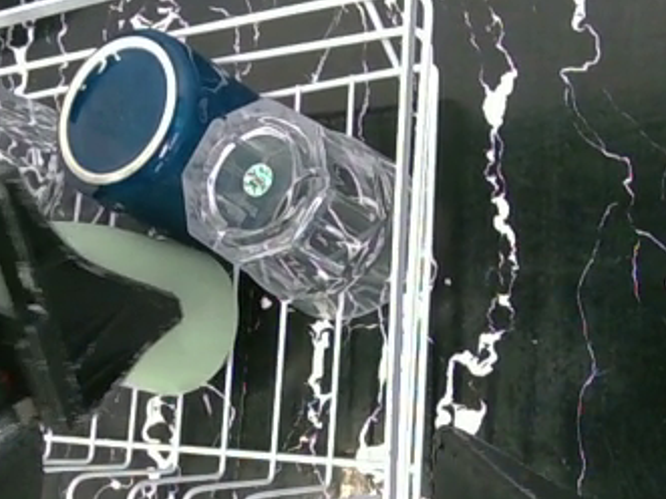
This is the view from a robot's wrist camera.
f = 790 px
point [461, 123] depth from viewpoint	41.0 cm.
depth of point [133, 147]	35.0 cm.
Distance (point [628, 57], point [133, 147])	22.9 cm.
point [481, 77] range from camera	41.1 cm.
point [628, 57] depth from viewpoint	38.7 cm.
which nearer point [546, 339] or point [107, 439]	Point [546, 339].
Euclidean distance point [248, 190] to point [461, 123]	13.9 cm.
